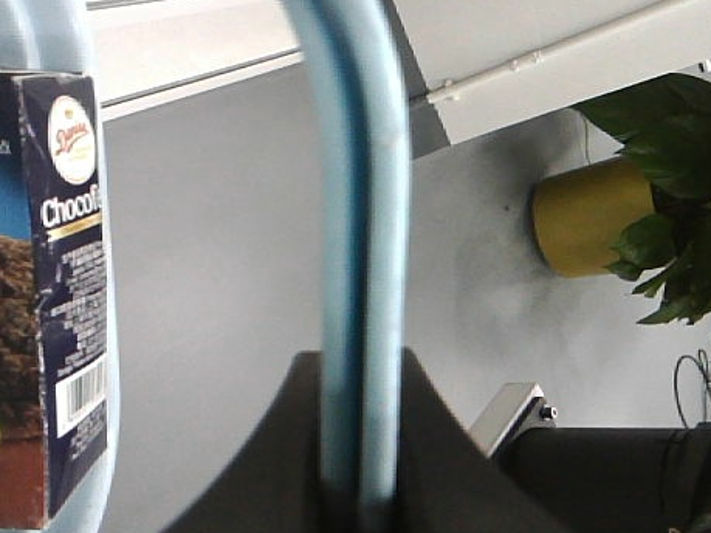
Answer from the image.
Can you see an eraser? no
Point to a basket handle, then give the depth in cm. (341, 104), 9.0 centimetres
